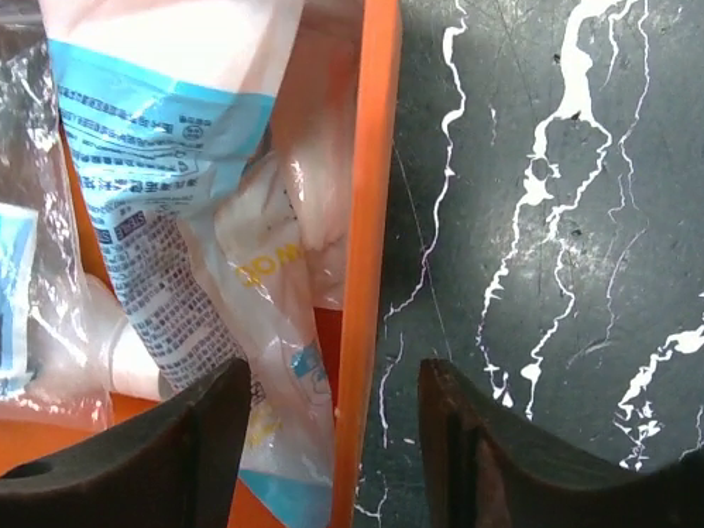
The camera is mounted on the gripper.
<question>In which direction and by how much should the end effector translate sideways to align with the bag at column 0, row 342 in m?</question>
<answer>Left by 0.091 meters</answer>
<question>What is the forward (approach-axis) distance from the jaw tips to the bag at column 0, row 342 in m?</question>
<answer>Roughly 0.008 meters</answer>
